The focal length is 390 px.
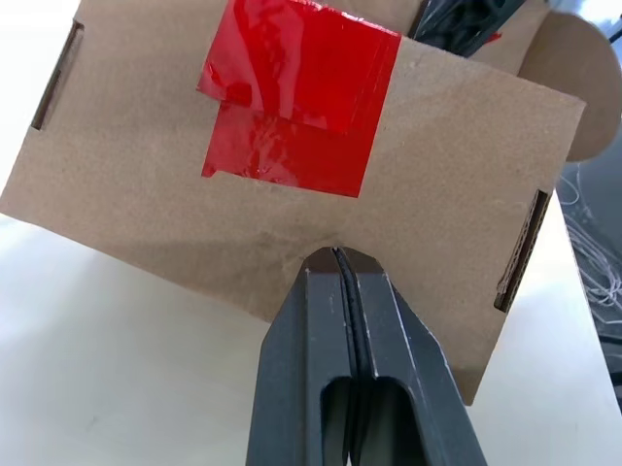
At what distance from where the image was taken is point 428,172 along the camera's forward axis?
10.4 centimetres

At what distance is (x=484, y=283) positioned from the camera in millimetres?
103

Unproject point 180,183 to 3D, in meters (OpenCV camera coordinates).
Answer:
(-0.035, -0.014, 0.103)

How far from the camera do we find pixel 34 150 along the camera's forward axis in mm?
105

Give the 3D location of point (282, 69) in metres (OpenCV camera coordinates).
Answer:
(-0.008, -0.045, 0.103)

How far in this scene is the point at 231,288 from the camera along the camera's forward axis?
0.10m

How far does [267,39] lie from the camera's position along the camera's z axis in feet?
0.34

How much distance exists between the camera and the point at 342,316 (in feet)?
0.22

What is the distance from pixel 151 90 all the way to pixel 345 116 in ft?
0.18

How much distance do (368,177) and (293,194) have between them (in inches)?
0.82

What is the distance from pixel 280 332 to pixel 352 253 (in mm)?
29

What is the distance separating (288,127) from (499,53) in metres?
0.08

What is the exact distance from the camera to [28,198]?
10.4 centimetres

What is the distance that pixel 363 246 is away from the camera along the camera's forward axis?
10.4 centimetres

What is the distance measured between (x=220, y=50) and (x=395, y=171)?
58mm

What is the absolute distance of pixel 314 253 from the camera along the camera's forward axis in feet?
0.30

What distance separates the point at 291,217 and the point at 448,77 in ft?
0.19

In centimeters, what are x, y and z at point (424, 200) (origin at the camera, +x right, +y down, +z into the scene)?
(3.1, -0.9, 10.4)
